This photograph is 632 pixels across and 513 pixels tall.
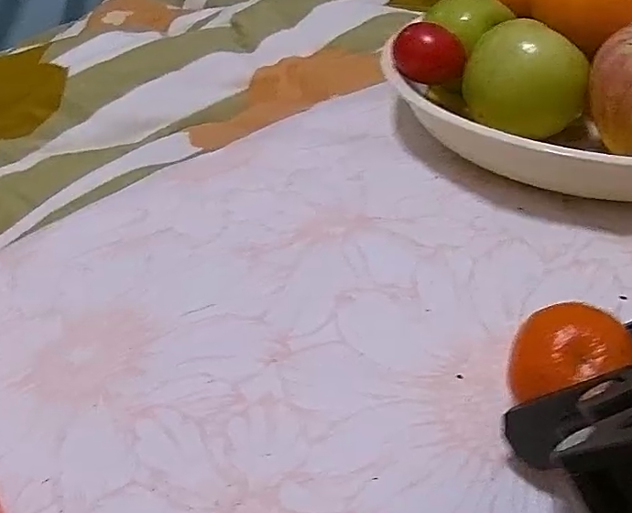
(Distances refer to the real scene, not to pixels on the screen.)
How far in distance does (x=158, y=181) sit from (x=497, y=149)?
15.8 centimetres

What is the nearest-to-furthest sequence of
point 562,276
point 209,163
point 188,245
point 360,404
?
point 360,404, point 562,276, point 188,245, point 209,163

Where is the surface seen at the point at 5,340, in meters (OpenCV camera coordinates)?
(-0.124, 0.027, 0.252)

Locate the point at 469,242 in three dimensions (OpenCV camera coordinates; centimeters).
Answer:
(5.7, -0.6, 25.4)

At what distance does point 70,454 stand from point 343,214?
139 millimetres

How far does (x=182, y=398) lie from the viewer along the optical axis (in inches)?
8.43

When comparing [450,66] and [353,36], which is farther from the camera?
[353,36]

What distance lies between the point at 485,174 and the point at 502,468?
14.7 centimetres

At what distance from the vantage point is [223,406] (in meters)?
0.209

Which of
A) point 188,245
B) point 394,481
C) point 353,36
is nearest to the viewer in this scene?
point 394,481

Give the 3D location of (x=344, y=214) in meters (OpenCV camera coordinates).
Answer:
(0.011, -0.017, 0.276)

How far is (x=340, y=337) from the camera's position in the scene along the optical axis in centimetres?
22.5

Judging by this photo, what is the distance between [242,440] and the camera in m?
0.198

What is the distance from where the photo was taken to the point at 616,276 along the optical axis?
23.1 centimetres

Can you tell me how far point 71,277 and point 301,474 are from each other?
0.473ft

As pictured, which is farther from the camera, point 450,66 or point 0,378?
point 450,66

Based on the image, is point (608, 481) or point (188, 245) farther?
point (188, 245)

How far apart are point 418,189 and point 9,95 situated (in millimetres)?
721

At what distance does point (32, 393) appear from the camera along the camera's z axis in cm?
22.7

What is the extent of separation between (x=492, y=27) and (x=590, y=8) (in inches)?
1.75

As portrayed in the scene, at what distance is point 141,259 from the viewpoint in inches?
10.82

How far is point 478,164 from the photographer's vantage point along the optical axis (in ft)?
0.923

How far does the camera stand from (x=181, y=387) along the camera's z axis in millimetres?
218
